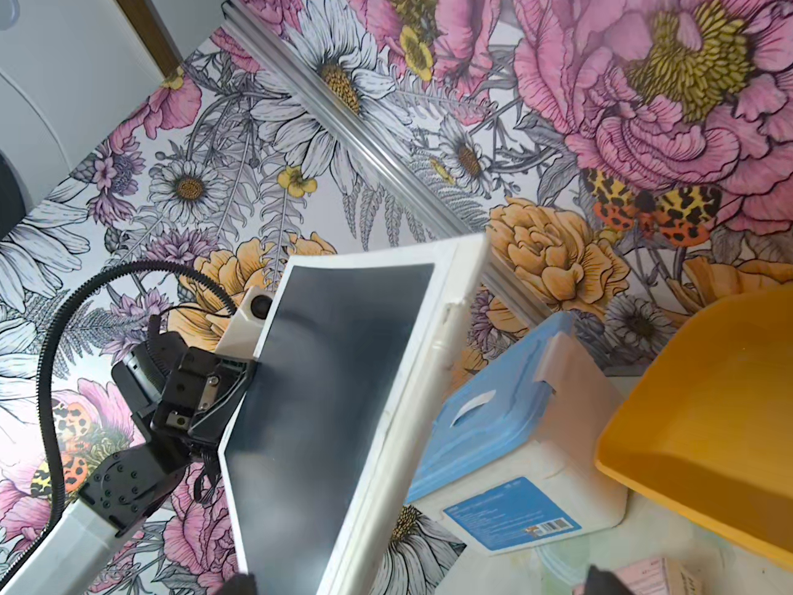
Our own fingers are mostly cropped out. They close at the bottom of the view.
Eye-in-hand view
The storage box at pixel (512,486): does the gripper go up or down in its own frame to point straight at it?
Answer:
down
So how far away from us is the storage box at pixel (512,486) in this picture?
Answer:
20.2 in
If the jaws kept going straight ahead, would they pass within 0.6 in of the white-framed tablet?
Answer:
no
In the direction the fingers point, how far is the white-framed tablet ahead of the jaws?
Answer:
3.6 in
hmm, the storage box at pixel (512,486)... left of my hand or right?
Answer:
right
